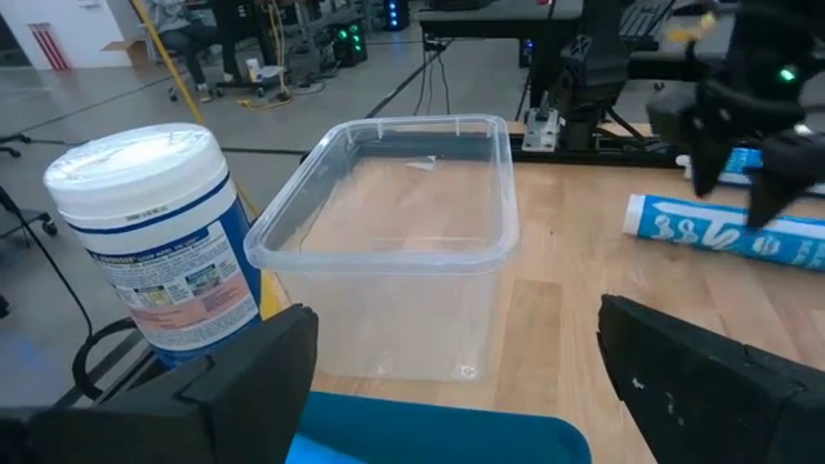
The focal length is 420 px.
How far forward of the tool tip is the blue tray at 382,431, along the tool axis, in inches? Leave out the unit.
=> 4.9
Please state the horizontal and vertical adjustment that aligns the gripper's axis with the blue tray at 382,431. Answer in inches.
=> 1.3 to the left, 6.5 down
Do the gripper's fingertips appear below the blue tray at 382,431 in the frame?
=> no
